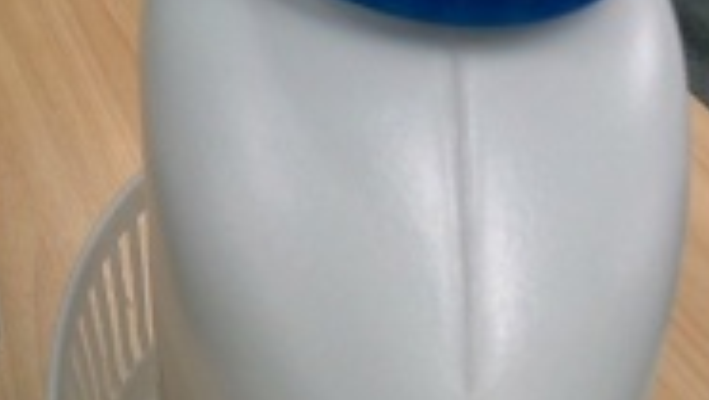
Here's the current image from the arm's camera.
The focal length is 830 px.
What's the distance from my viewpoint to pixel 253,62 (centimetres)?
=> 6.2 cm.
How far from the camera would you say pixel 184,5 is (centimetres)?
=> 6.6 cm.
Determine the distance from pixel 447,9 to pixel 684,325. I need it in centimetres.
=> 26.5 cm.
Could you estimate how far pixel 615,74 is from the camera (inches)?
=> 2.6 in.
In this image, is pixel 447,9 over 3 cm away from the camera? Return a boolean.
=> True
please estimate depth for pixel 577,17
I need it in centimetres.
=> 6.5 cm.
